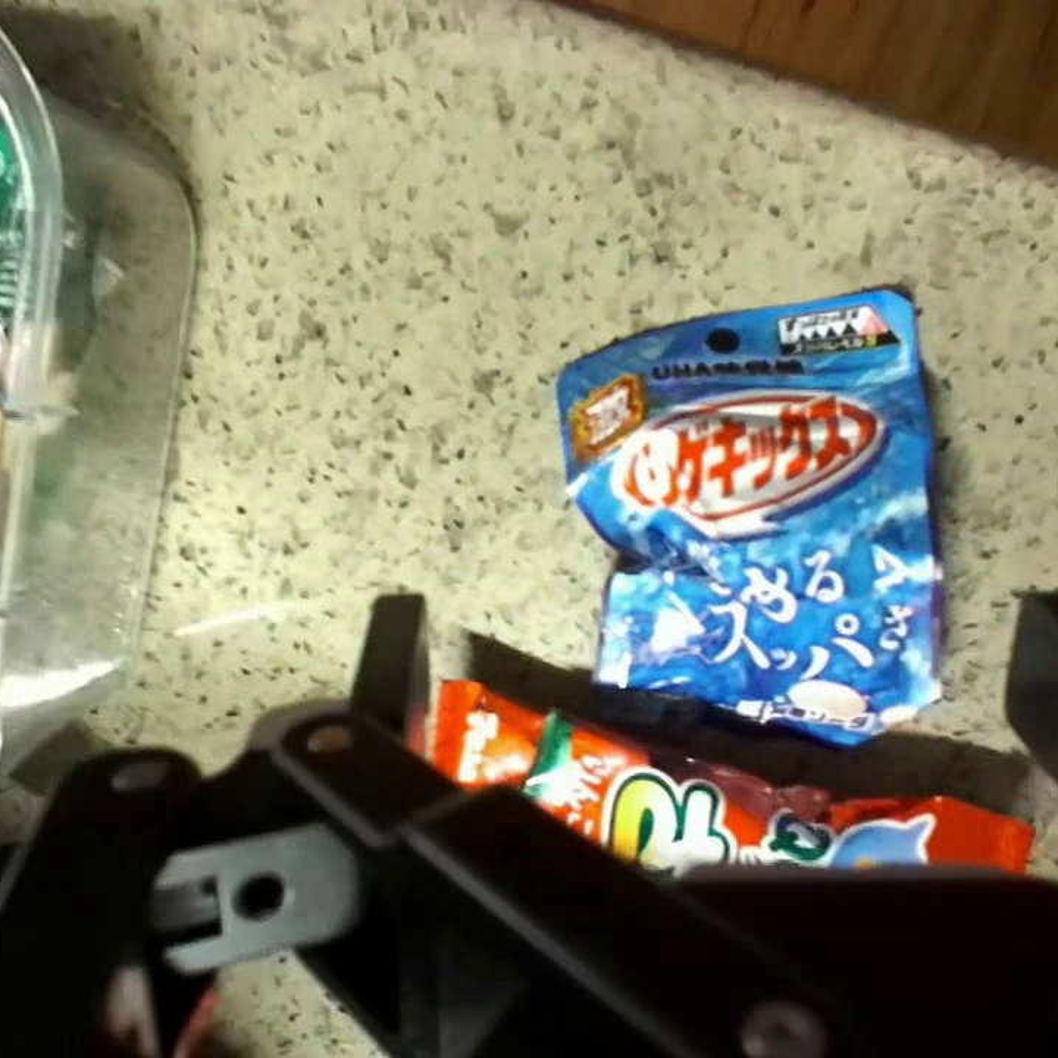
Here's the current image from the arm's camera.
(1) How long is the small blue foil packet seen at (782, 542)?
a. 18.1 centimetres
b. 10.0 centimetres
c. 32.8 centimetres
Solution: b
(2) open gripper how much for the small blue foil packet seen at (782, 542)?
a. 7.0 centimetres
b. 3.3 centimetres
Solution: a
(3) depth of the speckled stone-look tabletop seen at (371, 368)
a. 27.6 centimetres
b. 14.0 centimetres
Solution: a
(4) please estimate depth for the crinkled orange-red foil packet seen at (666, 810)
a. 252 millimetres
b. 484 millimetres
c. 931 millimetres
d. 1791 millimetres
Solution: a
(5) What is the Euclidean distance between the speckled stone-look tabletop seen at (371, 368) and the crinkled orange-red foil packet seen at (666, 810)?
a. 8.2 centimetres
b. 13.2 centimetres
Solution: b
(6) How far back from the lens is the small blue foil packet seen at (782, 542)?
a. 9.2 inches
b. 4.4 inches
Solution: a
